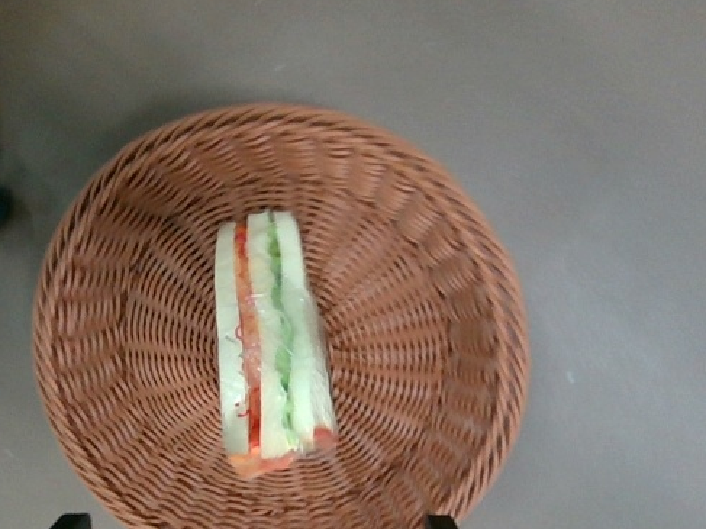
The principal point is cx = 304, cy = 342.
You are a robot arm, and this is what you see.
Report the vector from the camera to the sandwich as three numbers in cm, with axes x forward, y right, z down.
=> (28.4, -1.6, 0.0)
